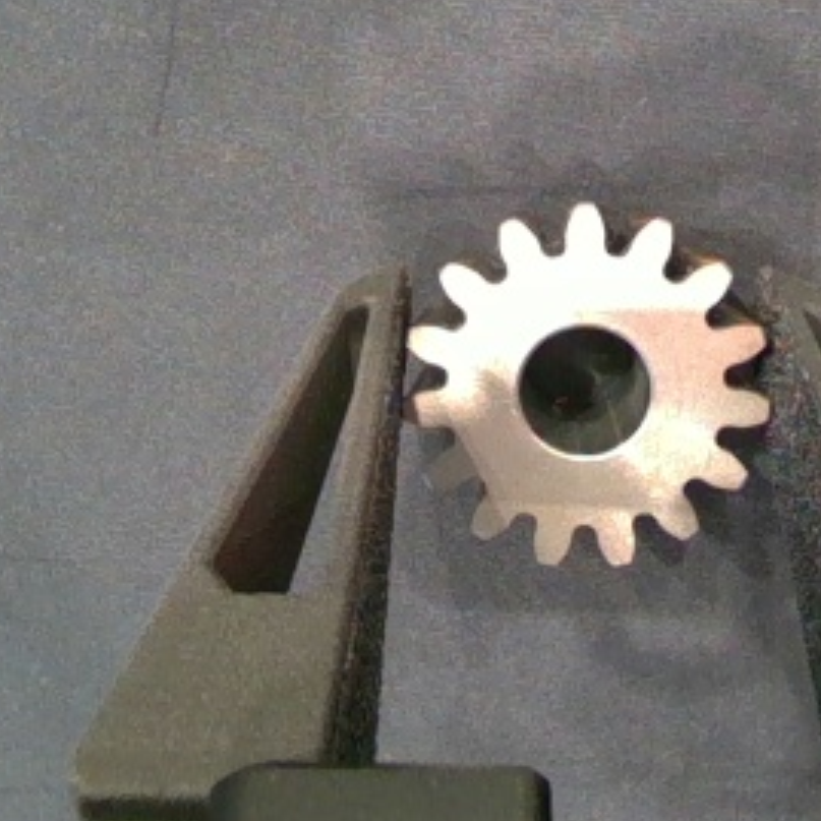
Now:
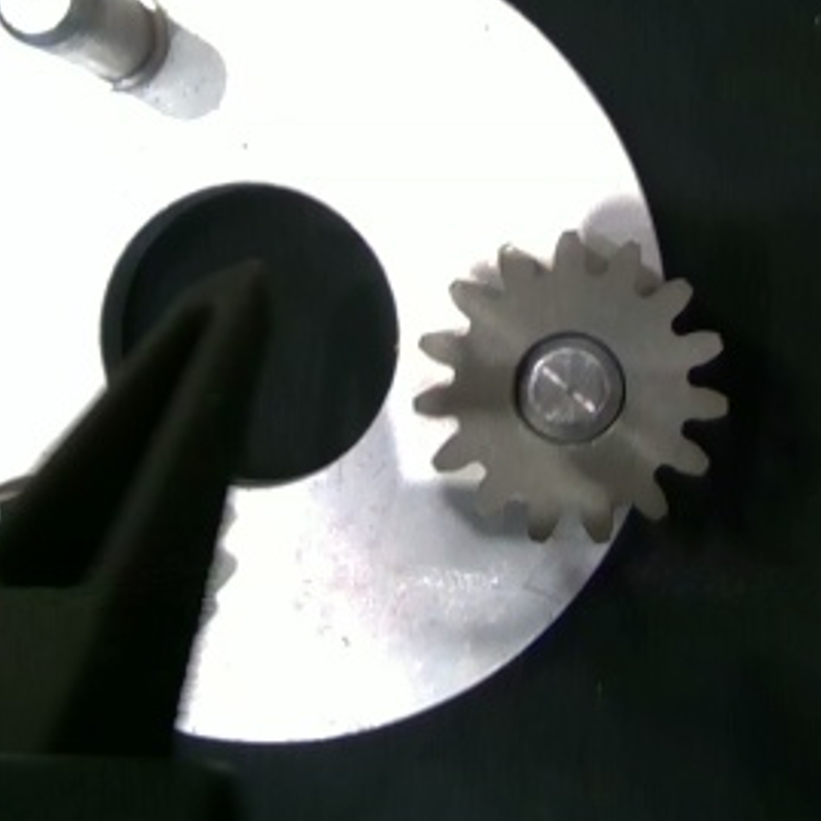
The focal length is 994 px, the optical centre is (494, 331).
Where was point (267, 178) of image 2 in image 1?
out of view
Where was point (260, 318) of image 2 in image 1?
on the gripper
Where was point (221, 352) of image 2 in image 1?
on the gripper
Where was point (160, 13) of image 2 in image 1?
out of view
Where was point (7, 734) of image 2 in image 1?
on the gripper
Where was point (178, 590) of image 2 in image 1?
on the gripper
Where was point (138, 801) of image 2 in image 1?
on the gripper
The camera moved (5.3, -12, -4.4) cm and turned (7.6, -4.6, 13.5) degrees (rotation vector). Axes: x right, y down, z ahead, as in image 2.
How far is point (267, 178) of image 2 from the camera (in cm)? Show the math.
Match in image 1: out of view, so can't triangulate
Depth by eye: about 16.2 cm
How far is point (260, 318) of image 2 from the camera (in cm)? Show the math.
Match in image 1: it moves with the camera, so can't triangulate
Depth by eye: about 11.9 cm
